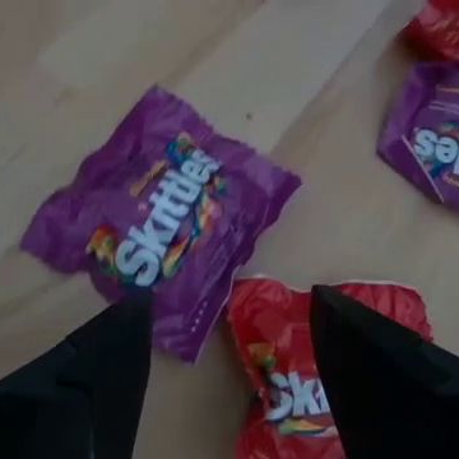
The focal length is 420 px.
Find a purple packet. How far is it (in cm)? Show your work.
Location: (171, 202)
Edges: (82, 165), (236, 268)
Span in pixels = sqrt((236 - 82)**2 + (268 - 165)**2) = 185 px
True span ~ 6.3 cm
Distance from the camera = focal length * true span / span in pixels = 420 * 6.3 / 185 = 14.3 cm
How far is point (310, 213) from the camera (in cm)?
16.2
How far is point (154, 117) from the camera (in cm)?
15.6
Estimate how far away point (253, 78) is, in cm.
17.6
